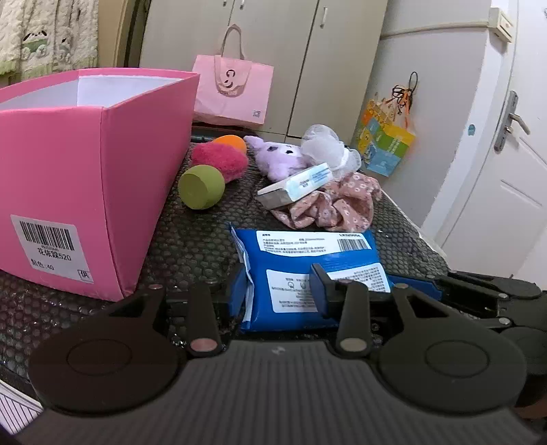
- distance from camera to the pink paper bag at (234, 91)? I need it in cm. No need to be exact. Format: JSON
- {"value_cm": 87}
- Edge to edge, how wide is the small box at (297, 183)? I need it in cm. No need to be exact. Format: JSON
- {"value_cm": 2}
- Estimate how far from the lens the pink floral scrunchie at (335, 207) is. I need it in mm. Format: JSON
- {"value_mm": 236}
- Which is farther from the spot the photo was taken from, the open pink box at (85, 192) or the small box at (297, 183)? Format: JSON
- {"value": "small box"}
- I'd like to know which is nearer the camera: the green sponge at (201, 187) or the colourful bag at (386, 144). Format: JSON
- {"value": "green sponge"}
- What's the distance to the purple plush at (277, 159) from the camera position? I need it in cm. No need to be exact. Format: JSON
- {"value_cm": 30}
